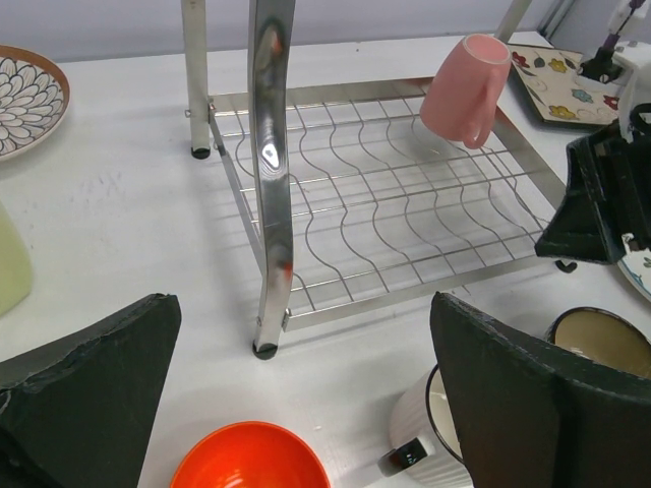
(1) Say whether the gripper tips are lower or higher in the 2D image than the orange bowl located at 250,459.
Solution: higher
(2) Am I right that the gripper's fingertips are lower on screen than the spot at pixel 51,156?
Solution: yes
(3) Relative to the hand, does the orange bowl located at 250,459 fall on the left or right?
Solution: left
